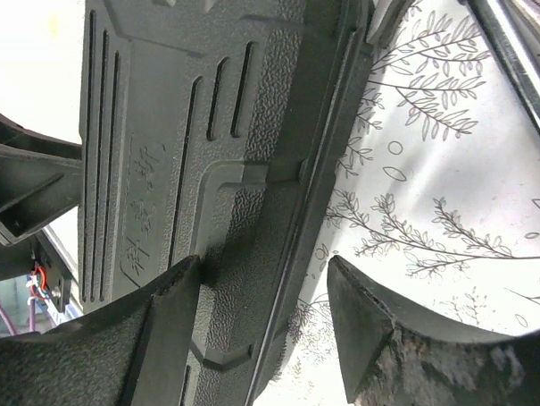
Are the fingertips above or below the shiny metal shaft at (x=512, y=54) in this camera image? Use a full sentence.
The fingertips appear below the shiny metal shaft at (x=512, y=54) in the camera image.
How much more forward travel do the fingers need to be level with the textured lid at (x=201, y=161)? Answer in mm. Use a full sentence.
Depth-wise, along the approach, the textured lid at (x=201, y=161) lies in front of the fingers by 23 millimeters.
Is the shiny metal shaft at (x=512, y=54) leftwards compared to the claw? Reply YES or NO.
NO
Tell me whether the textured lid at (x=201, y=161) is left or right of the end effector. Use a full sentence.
From the hand's current position, the textured lid at (x=201, y=161) is to the left.
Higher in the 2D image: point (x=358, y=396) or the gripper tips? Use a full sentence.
The gripper tips are higher in the 2D image.
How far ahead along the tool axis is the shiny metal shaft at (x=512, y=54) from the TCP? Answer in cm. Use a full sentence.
The forward distance from the fingertips along the tool axis to the shiny metal shaft at (x=512, y=54) is 4.0 centimeters.
